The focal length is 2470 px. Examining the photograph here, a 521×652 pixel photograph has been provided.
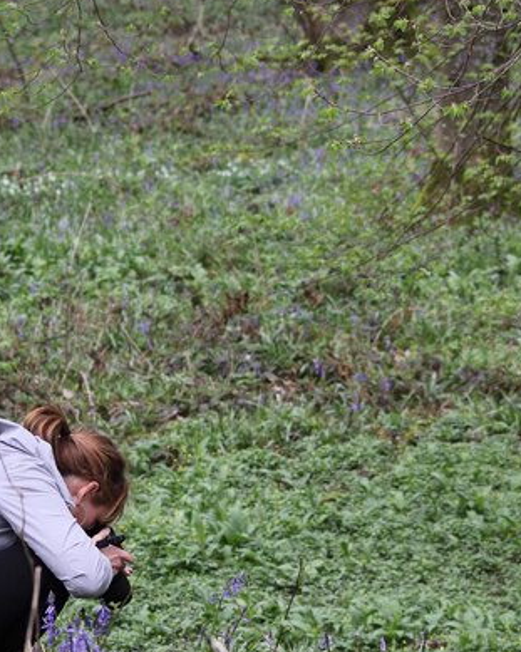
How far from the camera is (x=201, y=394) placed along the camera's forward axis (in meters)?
15.1

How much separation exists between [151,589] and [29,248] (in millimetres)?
8663

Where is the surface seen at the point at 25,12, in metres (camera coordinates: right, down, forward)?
(-1.04, -1.38, 10.86)

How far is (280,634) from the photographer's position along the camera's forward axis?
855 centimetres

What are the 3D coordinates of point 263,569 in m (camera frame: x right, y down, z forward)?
(0.01, 1.09, 11.05)

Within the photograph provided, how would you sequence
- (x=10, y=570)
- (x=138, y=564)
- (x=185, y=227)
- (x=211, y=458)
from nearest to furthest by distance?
(x=10, y=570), (x=138, y=564), (x=211, y=458), (x=185, y=227)

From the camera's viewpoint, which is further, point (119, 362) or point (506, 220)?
point (506, 220)

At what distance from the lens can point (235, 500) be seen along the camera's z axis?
12.4 metres

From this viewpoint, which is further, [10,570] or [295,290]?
[295,290]

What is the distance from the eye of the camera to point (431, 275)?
18.0m

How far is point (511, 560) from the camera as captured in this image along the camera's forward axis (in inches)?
456

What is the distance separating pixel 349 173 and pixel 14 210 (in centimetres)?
298

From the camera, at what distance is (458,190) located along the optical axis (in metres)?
13.7

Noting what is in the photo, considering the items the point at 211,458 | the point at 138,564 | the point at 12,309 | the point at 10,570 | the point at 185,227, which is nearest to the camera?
the point at 10,570

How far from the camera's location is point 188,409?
15.0 meters

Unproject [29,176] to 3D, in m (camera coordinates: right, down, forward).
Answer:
(-2.18, -1.41, 23.24)

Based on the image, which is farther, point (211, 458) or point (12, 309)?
point (12, 309)

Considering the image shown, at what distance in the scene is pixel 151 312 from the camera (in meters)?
16.9

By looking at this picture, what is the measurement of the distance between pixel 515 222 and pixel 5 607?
534 inches

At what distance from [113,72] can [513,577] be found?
2115 centimetres

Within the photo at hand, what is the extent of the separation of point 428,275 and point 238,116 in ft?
35.8

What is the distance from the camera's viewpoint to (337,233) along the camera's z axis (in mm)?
14089

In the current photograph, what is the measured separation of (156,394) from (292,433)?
112 cm
